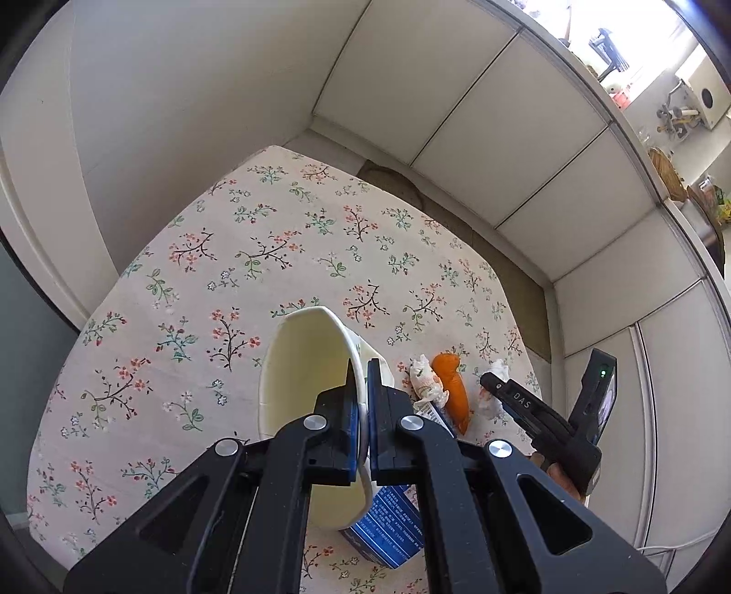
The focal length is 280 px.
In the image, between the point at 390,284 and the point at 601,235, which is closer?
the point at 390,284

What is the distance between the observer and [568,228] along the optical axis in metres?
0.861

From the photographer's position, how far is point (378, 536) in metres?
0.174

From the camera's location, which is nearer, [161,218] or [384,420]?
[384,420]

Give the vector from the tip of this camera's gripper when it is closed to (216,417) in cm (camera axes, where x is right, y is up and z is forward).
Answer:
(-12.8, -6.8, 7.3)

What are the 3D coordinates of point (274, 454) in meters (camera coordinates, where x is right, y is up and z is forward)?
(-0.024, -0.041, 0.063)

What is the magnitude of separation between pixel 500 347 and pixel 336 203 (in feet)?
1.096

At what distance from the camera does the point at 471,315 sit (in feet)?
1.324

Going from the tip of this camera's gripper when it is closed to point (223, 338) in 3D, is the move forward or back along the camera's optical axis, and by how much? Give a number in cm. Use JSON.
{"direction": "forward", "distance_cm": 10.8}

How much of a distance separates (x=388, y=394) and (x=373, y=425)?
0.017m

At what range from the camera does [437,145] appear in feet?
2.691

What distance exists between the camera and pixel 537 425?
0.629 ft

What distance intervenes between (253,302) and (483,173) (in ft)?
2.900

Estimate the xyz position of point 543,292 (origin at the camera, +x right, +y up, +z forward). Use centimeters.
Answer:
(85.0, 3.1, 115.2)

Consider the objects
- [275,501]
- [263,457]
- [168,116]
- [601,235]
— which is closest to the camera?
[275,501]

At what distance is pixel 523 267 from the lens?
43.22 inches

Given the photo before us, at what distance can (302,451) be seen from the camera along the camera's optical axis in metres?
0.066

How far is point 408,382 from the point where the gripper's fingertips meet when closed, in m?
0.194

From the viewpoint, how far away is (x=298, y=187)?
0.363 meters

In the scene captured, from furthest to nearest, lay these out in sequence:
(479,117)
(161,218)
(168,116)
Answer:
(479,117) > (161,218) > (168,116)

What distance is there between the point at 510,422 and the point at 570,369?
0.699 m

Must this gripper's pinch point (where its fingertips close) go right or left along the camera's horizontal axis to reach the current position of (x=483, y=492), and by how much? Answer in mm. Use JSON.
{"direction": "right", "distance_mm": 33}

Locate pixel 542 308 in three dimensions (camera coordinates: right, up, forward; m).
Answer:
(0.788, -0.045, 1.078)

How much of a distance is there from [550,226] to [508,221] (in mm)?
176

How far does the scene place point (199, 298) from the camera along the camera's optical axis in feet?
0.796

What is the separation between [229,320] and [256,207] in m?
0.154

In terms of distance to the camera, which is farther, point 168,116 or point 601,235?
point 601,235
